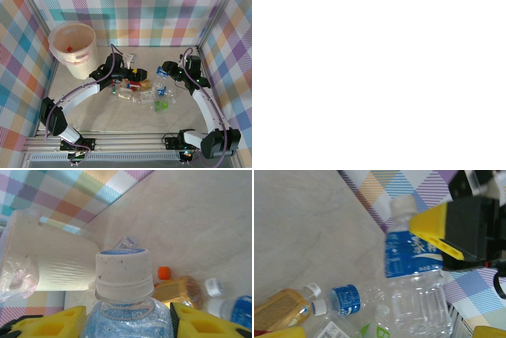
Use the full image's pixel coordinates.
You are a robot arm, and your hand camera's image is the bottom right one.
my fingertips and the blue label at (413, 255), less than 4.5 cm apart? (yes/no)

No.

